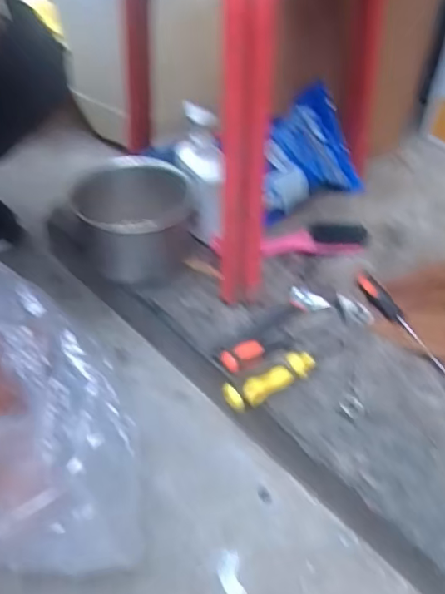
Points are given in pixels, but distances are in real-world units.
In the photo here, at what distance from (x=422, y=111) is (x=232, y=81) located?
0.575m

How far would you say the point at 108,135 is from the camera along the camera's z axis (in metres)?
1.118

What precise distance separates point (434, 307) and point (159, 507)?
0.416 metres

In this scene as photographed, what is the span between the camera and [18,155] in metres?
1.121

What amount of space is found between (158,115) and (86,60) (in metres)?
0.147

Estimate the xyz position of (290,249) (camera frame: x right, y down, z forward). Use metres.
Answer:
(0.101, -0.069, 0.794)

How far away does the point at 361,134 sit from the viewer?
1.002 metres

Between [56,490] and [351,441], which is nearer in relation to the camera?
[56,490]

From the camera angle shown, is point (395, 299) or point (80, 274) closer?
point (395, 299)

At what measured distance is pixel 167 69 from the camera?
862mm

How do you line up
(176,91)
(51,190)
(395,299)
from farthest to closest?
(51,190)
(176,91)
(395,299)

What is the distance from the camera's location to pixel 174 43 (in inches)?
30.83

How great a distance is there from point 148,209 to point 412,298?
0.394 m

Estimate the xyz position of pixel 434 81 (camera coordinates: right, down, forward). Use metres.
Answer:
(0.375, -0.379, 0.952)

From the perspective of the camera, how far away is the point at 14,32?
637 mm

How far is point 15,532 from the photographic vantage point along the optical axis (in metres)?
0.454

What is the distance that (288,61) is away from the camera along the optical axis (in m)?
0.884

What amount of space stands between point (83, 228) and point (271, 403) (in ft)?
1.255

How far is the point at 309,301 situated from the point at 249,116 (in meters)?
0.250

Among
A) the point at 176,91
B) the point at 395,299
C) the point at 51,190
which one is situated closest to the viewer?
the point at 395,299

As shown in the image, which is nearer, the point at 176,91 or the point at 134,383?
the point at 134,383

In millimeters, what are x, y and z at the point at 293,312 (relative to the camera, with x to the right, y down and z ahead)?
(95, 21, 713)

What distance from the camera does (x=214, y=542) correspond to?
597mm
